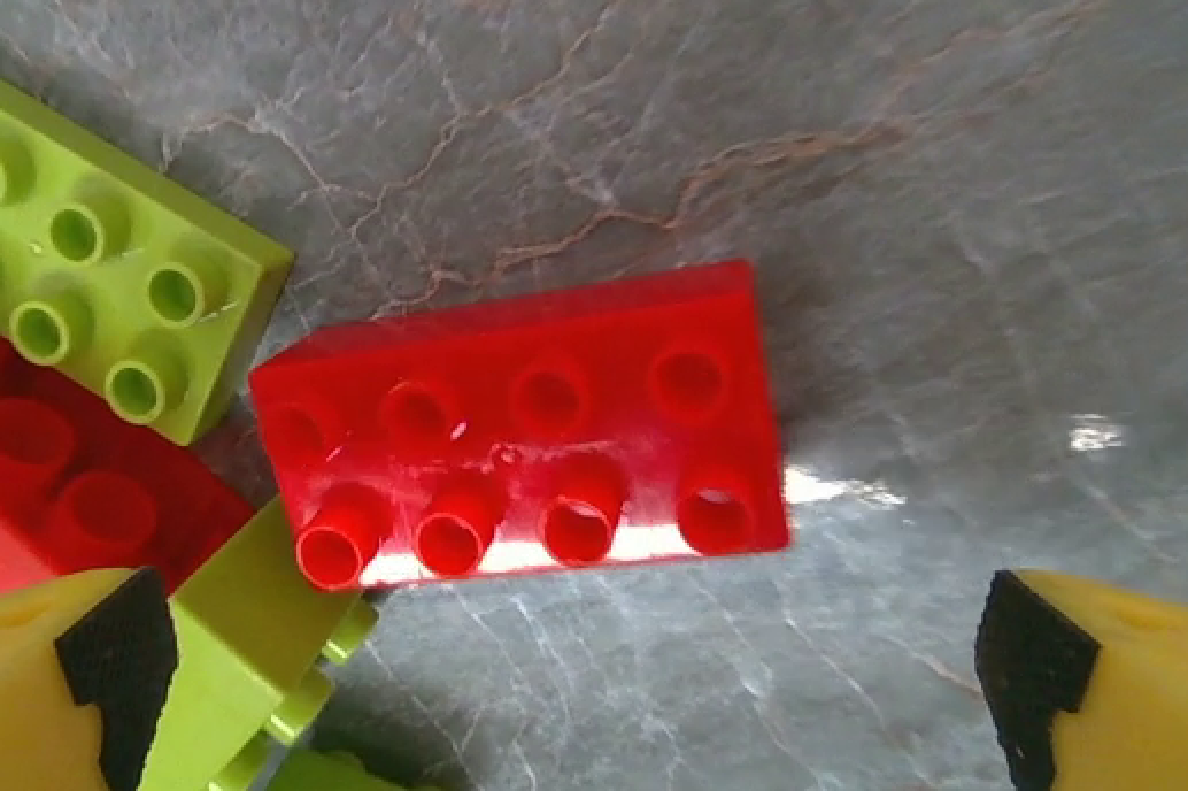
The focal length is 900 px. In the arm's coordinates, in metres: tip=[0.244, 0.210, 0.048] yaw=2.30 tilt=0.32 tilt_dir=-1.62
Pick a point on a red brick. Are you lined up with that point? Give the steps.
Red brick: at (541, 431)
Where the gripper would land: (600, 543)
Offset right in the image ≈ -0.007 m
Offset up in the image ≈ 0.014 m
Image right, in the arm's axes = (cos(yaw), sin(yaw)) = (cos(2.30), sin(2.30)) = (-0.666, 0.746)
Image up, in the arm's axes = (-sin(yaw), cos(yaw)) = (-0.746, -0.666)
Move = offset right × image right + offset up × image up = -0.007 × (-0.666, 0.746) + 0.014 × (-0.746, -0.666) = (-0.006, -0.015) m
New position = tip + move = (0.244, 0.210) + (-0.006, -0.015) = (0.238, 0.195) m
Length of the move = √((-0.006)² + (-0.015)²) = 0.016 m
Lined up (within 0.02 m)? 0.016 < 0.02, so yes
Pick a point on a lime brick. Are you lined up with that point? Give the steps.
Lime brick: at (44, 247)
Where the gripper would land: (600, 543)
Offset right in the image ≈ -0.082 m
Offset up in the image ≈ 0.032 m
Image right, in the arm's axes = (cos(yaw), sin(yaw)) = (cos(2.30), sin(2.30)) = (-0.666, 0.746)
Image up, in the arm's axes = (-sin(yaw), cos(yaw)) = (-0.746, -0.666)
Move = offset right × image right + offset up × image up = -0.082 × (-0.666, 0.746) + 0.032 × (-0.746, -0.666) = (0.031, -0.082) m
New position = tip + move = (0.244, 0.210) + (0.031, -0.082) = (0.275, 0.128) m
Length of the move = √(0.031² + (-0.082)²) = 0.088 m
Lined up (within 0.02 m)? 0.088 ≥ 0.02, so no
